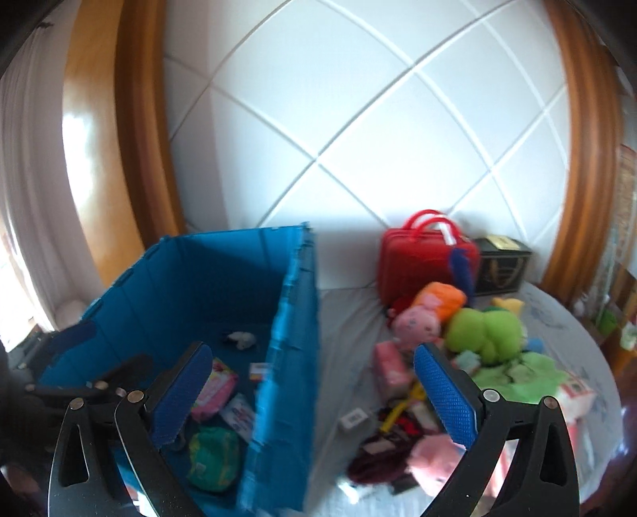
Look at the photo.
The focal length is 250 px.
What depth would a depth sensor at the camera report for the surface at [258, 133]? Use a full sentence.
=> By my estimate, the surface at [258, 133] is 59.0 cm from the camera.
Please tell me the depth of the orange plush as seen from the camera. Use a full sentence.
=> In camera coordinates, the orange plush has a depth of 47.9 cm.
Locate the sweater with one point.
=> I can't tell, because I don't see any sweater.
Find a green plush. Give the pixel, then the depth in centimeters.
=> [484, 330], 41.7 cm
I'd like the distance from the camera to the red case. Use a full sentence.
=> Measured from the camera, the red case is 59.0 cm away.
